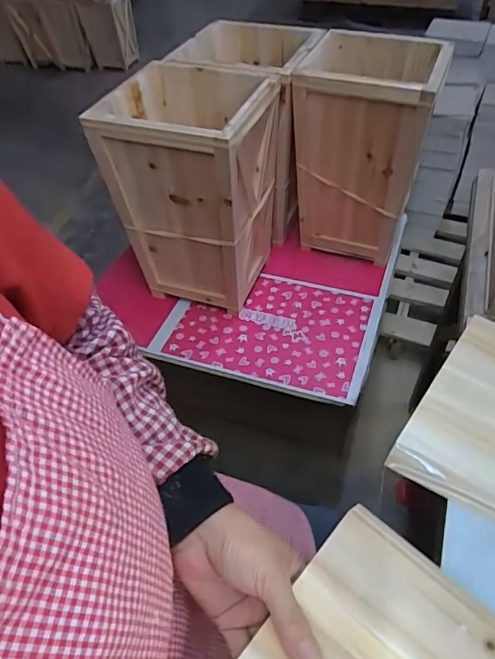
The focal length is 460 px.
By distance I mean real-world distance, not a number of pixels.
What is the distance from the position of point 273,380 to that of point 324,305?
0.732 feet

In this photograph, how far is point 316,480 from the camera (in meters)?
1.183

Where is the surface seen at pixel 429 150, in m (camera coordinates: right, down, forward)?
(0.554, -0.540, 1.401)

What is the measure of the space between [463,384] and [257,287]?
0.617m

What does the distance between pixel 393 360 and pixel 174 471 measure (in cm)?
115.7

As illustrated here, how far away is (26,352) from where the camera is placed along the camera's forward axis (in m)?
0.190

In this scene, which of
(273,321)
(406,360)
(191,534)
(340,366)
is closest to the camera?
(191,534)

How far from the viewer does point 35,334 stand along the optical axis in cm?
19.4

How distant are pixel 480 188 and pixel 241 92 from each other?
0.461 meters

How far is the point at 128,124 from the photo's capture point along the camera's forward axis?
71.6 centimetres

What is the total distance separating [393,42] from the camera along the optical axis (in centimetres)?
91.3

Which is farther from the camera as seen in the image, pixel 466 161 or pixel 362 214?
pixel 466 161

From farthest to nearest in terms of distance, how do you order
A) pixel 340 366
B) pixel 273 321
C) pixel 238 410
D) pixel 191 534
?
pixel 238 410, pixel 273 321, pixel 340 366, pixel 191 534

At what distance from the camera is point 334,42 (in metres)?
0.947

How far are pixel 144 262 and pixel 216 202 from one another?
251 mm

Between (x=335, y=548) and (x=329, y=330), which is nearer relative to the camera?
(x=335, y=548)

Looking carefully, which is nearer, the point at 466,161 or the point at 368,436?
the point at 368,436

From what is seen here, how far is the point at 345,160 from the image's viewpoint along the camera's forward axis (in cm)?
92.1

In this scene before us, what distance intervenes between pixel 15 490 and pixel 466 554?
1.201ft

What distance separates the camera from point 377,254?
102.6 cm

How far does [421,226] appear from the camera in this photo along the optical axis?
162.9 cm

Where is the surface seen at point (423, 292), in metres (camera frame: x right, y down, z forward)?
(0.555, -0.117, 1.433)

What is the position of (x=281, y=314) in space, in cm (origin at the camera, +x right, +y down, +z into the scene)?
(7.1, -2.9, 95.8)
